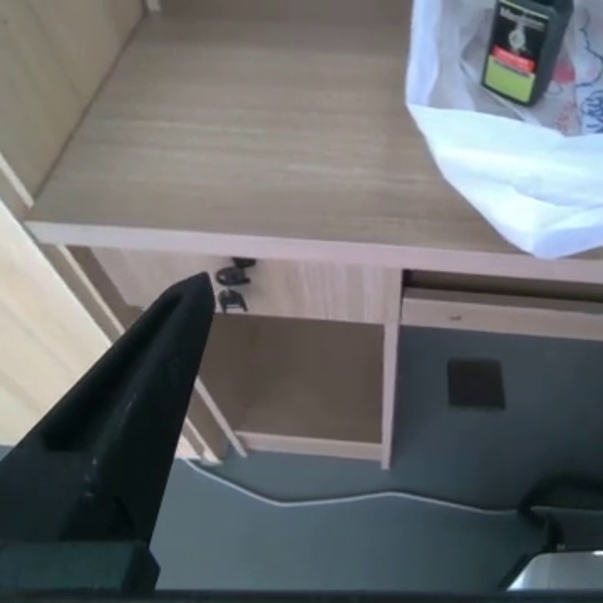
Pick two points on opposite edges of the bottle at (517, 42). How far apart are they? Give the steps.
Real span ~ 6.4 cm
Edges: (491, 34), (557, 56)
Span in the image = sqrt((557 - 491)**2 + (56 - 34)**2) = 70 px
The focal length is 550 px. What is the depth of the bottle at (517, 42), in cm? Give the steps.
Depth = focal length * real span / span in the image = 550 * 6.4 / 70 = 50.3 cm
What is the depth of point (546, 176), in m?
0.41
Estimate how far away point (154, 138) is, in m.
0.52
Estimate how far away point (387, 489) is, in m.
1.06
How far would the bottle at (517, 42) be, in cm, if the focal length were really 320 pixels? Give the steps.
Depth = focal length * real span / span in the image = 320 * 6.4 / 70 = 29.3 cm
